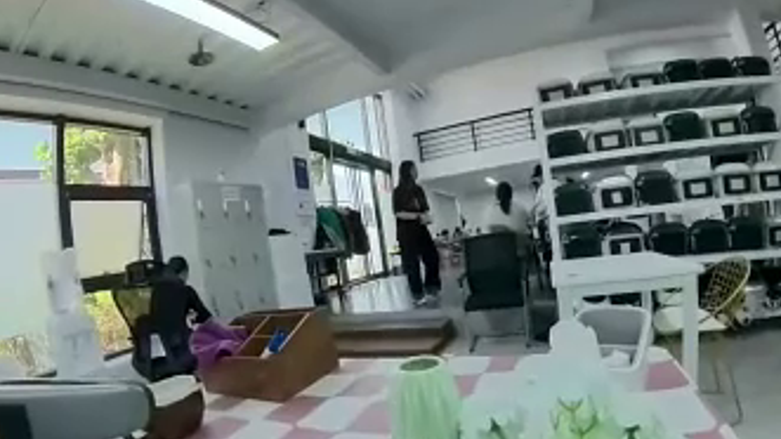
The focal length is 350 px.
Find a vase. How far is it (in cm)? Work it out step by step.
Position in the image: (425, 402)
Opposite edges: (390, 400), (460, 404)
Apparent size = sqrt((460 - 390)^2 + (404 - 400)^2) = 70 px
True size: about 4.6 cm
Depth = focal length * true size / apparent size = 350 * 4.6 / 70 = 23.0 cm
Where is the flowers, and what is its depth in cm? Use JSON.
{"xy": [581, 433], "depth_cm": 18.1}
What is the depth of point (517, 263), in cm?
300.0
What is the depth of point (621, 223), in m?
2.52
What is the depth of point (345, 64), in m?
3.35
